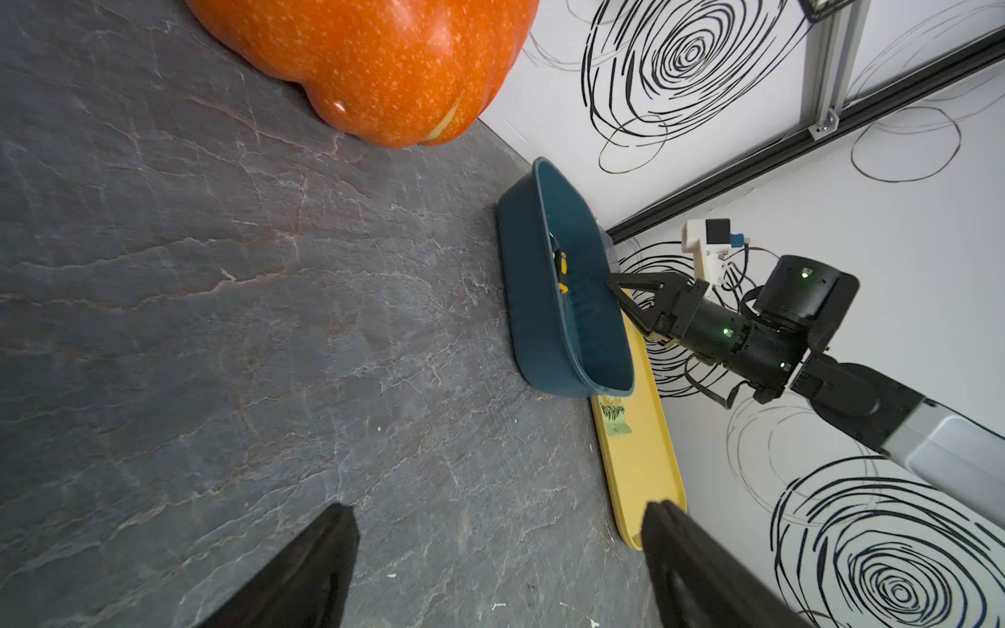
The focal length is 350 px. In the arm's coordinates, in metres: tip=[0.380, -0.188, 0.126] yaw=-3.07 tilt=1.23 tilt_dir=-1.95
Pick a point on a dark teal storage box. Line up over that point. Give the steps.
Dark teal storage box: pixel (577, 312)
Going straight down, the gripper lands at: (295, 529)
Error right in the image ≈ 0.285 m
Error up in the image ≈ 0.239 m
Image right, in the arm's axes = (cos(yaw), sin(yaw)) = (cos(-3.07), sin(-3.07)) = (-0.997, -0.072)
Image up, in the arm's axes = (-sin(yaw), cos(yaw)) = (0.072, -0.997)
Move = error right × image right + error up × image up = 0.285 × (-0.997, -0.072) + 0.239 × (0.072, -0.997) = (-0.267, -0.259) m
Target = tip + move = (0.380, -0.188) + (-0.267, -0.259) = (0.113, -0.447) m
Length of the move = √((-0.267)² + (-0.259)²) = 0.372 m
Lined up before moving (within 0.02 m)? 0.372 ≥ 0.02, so no
